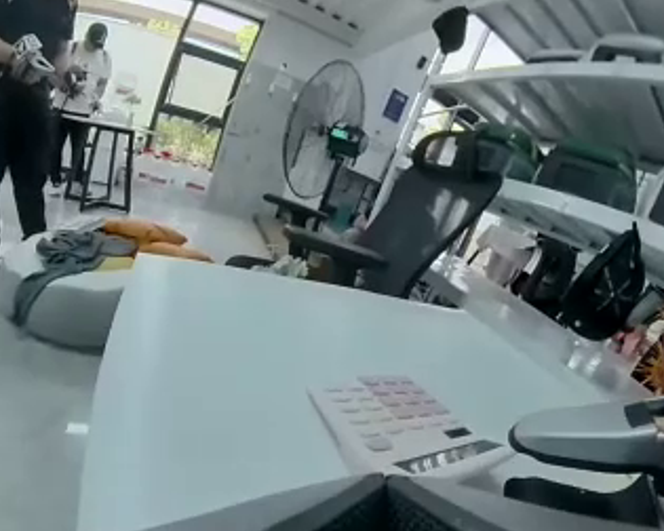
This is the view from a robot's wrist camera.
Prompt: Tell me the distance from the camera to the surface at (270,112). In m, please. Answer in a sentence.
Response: From the look of it, the surface at (270,112) is 3.70 metres from the camera.

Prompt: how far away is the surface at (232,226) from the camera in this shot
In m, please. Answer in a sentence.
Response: Along the camera's viewing axis, the surface at (232,226) is 3.40 metres out.

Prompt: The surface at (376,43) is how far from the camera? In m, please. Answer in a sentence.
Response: The camera is separated from the surface at (376,43) by 3.79 metres.

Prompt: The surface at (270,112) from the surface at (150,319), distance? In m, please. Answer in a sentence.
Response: The distance of the surface at (270,112) from the surface at (150,319) is about 3.93 metres.

